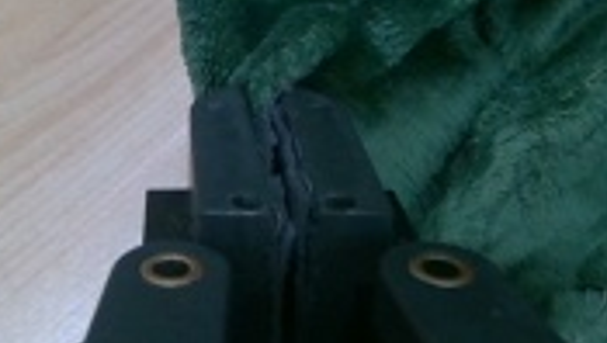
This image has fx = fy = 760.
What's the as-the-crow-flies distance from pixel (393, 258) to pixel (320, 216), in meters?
0.008 meters
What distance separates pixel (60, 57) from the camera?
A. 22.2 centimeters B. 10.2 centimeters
A.
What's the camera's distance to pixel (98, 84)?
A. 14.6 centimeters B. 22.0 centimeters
B.
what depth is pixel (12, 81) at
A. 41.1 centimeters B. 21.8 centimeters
B.
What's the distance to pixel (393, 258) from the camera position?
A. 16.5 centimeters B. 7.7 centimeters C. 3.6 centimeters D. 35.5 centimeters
B.
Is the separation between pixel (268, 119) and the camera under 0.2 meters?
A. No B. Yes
B.
